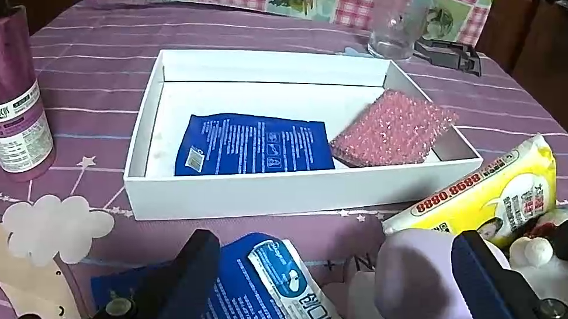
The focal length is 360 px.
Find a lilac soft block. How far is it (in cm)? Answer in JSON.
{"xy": [415, 293], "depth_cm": 12.1}
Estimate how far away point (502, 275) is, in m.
0.086
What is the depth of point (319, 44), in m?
0.519
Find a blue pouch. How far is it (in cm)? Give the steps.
Pixel: (254, 145)
Edges: (179, 145), (328, 140)
Apparent size = sqrt((328 - 179)**2 + (145 - 140)**2) = 149 px
Real size ~ 12.8 cm
Depth = focal length * real size / apparent size = 360 * 12.8 / 149 = 30.9 cm
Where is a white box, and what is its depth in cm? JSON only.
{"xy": [269, 198], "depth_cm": 23.1}
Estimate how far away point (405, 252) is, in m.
0.133
